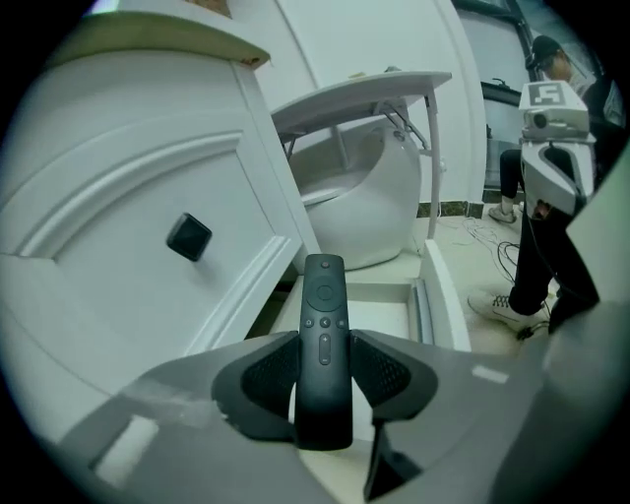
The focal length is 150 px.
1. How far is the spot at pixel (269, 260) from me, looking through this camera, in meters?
about 0.178 m
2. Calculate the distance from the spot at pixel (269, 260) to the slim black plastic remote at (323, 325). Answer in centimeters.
about 10.5 cm
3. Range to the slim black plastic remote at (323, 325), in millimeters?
about 111 mm
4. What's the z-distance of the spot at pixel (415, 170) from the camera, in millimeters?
about 456 mm
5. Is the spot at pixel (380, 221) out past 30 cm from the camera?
yes
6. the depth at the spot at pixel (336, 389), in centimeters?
about 9.1 cm
